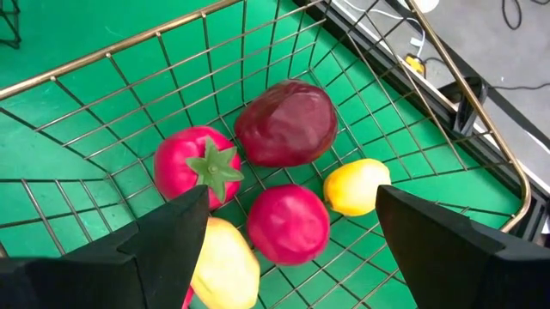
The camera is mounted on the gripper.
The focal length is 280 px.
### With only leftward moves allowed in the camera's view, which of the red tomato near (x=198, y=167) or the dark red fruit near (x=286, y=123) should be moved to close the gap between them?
the dark red fruit

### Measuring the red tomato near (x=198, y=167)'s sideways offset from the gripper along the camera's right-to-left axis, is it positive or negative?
positive

